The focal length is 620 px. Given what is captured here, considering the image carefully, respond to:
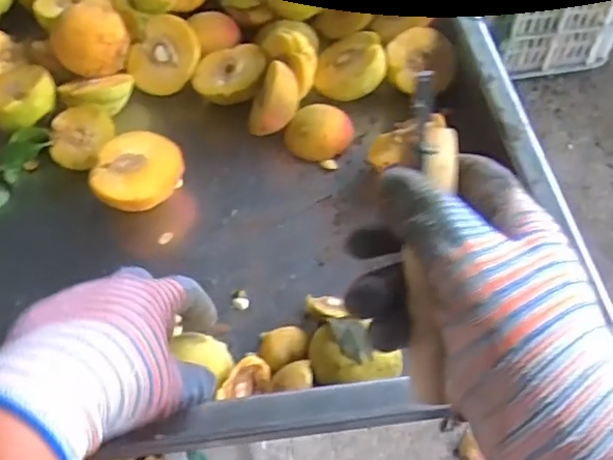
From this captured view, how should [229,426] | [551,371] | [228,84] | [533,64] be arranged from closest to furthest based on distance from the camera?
[551,371] < [229,426] < [228,84] < [533,64]

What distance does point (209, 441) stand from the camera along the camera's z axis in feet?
1.137

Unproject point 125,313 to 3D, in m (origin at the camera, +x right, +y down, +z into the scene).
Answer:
(-0.087, 0.040, 0.297)

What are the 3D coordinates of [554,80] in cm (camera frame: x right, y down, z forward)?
(45.0, -27.2, 114.2)

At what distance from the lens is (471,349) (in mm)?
203

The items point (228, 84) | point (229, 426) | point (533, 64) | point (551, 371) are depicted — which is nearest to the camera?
point (551, 371)

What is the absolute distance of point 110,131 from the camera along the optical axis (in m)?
0.519

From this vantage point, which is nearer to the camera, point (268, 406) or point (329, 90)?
point (268, 406)

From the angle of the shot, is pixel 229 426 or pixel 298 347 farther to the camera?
pixel 298 347

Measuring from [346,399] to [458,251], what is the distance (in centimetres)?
16.8

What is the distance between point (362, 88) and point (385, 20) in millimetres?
82

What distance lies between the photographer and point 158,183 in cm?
47.5

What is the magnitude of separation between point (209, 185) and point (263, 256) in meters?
0.087

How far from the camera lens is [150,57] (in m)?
0.557

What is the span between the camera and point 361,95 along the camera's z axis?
0.542m

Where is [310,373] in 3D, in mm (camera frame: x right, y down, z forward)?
(2, 91, 395)

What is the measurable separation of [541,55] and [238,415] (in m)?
0.968

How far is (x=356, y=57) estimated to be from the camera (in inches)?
21.09

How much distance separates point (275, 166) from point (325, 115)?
0.059 meters

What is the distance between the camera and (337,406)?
35.1 cm

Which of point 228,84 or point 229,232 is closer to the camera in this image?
point 229,232

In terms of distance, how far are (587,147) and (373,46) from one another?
658 millimetres

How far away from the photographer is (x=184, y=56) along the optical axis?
21.71 inches
